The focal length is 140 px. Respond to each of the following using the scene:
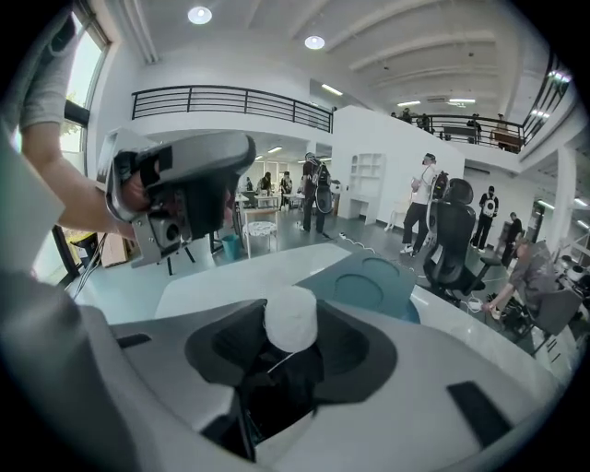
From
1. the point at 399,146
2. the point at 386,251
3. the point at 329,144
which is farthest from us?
the point at 329,144

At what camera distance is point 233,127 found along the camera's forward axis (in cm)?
297.5

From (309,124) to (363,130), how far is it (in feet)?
5.98

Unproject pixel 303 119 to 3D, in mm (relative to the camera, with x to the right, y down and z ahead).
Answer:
(322, -3618, 3716)

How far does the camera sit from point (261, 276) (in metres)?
0.37

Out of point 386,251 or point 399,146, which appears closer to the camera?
point 386,251

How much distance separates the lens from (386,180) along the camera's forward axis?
10.249 feet

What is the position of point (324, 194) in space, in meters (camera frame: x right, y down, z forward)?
(0.555, -0.672, 2.375)

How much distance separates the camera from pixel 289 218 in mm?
3825

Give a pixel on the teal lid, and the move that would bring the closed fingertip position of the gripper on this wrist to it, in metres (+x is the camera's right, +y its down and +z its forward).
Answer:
(369, 276), offset (0.146, 0.029, 0.123)

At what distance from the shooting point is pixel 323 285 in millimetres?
208

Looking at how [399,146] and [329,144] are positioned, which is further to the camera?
[329,144]

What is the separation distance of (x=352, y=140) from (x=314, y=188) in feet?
9.57

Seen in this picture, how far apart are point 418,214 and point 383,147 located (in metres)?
2.33

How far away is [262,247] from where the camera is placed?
2.10m

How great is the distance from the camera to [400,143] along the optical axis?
257.1cm

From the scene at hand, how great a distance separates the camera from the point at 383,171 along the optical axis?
314.1 cm

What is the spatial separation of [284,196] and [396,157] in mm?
3576
